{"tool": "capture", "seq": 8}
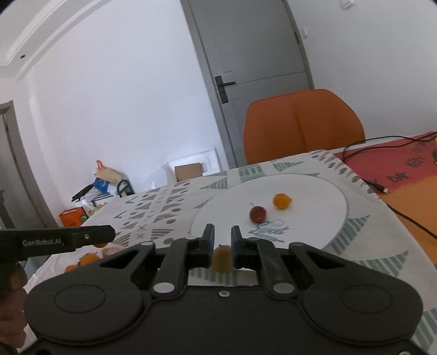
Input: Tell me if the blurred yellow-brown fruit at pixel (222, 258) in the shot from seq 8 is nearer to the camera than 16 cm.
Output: yes
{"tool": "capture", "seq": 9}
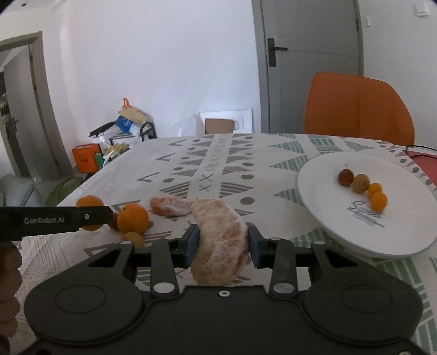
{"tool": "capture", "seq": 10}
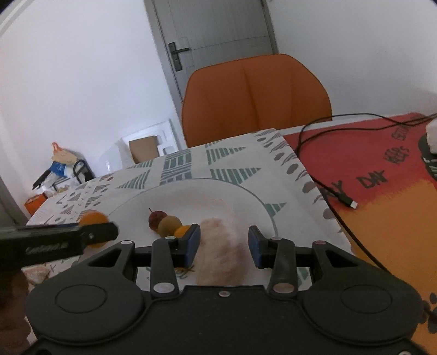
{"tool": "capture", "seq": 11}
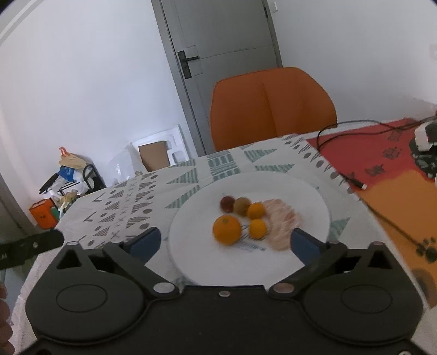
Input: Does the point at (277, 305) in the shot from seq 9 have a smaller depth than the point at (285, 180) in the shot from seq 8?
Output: yes
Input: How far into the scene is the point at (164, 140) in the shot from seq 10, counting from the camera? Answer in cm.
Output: ~162.0 cm
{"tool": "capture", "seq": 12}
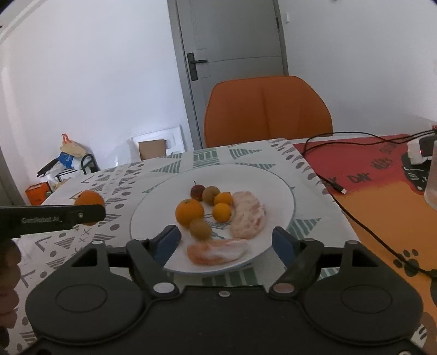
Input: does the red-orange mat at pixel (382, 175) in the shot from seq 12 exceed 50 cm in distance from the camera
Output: no
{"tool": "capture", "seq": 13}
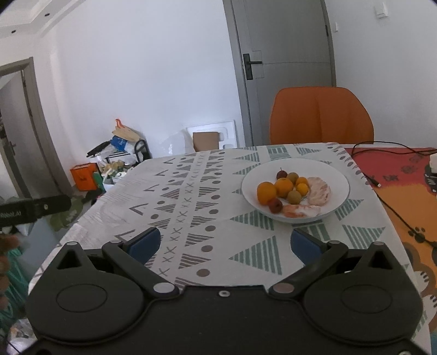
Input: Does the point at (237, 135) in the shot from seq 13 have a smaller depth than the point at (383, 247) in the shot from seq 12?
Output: no
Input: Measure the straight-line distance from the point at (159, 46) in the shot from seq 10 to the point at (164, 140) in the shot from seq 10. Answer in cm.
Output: ~77.5 cm
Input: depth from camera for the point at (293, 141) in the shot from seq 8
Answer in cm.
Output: ~74.2 cm
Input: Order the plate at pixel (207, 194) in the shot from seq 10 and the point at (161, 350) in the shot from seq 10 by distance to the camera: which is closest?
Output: the point at (161, 350) in the shot from seq 10
